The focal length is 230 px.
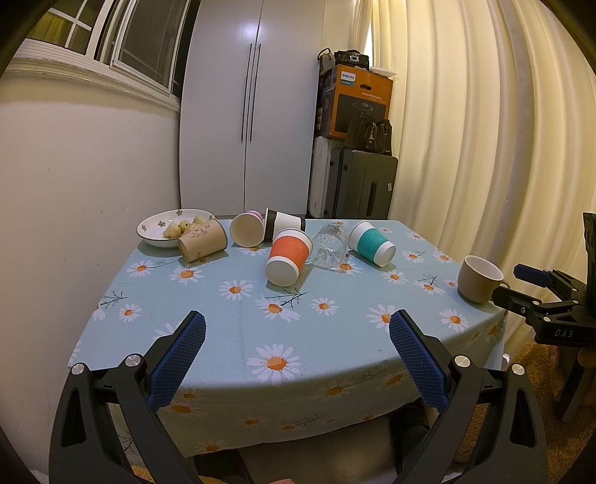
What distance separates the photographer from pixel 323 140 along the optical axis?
1.524m

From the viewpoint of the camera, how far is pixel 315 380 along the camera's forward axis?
0.759ft

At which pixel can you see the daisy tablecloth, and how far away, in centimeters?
[238,320], 30.2 centimeters

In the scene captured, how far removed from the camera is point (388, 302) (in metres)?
0.364

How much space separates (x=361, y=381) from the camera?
25.8cm

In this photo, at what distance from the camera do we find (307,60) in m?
1.307

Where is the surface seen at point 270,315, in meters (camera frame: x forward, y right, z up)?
(0.319, -0.040, -0.095)

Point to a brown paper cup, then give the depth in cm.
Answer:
(203, 240), 41.4 cm

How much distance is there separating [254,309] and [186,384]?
0.154m

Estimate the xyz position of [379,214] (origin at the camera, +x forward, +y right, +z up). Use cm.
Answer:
(145.3, 53.4, 22.9)

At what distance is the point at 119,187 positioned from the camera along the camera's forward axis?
699 millimetres

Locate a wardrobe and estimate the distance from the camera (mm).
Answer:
(250, 112), 1426 mm

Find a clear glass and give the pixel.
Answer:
(330, 247)

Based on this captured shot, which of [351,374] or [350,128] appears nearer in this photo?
[351,374]

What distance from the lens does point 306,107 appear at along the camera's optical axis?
149.7cm

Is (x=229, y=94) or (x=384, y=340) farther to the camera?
(x=229, y=94)

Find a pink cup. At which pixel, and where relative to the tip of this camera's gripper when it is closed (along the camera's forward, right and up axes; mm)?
(247, 230), offset (357, -112, 75)

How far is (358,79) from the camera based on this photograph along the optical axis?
1.194 meters

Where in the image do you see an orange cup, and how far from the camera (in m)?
[288,256], 0.368 m

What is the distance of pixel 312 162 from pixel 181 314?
5.425ft

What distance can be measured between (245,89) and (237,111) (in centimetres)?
18.7

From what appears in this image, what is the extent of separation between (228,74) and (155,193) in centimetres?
99.3

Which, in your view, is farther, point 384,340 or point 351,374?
point 384,340
